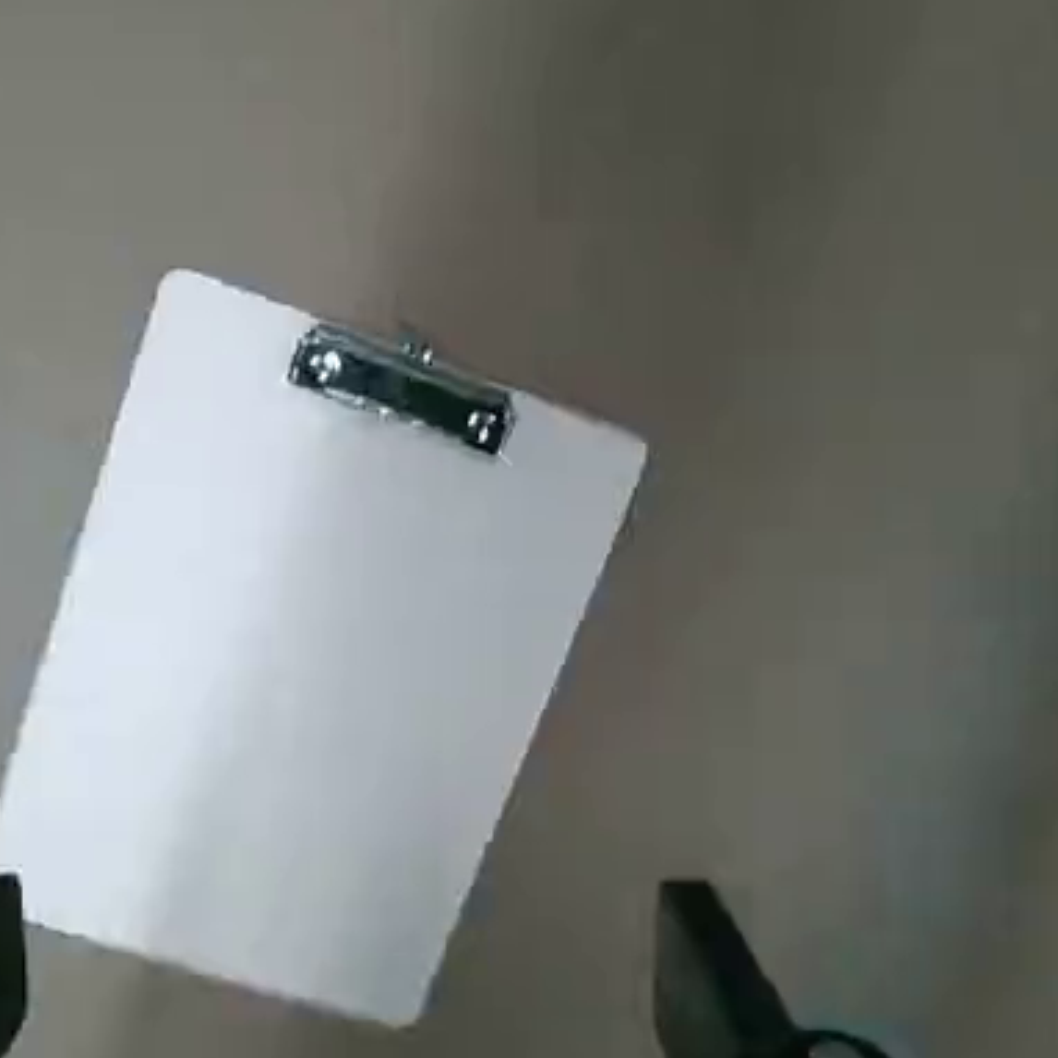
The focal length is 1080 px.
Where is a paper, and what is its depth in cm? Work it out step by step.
Position in the image: (306, 674)
Edges: (189, 970), (409, 355)
Apparent size = sqrt((409 - 189)^2 + (970 - 355)^2) = 653 px
Real size: about 30.8 cm
Depth = focal length * real size / apparent size = 1080 * 30.8 / 653 = 50.9 cm
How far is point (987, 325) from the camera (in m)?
0.479
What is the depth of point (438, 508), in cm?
47.8
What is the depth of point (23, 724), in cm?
48.4
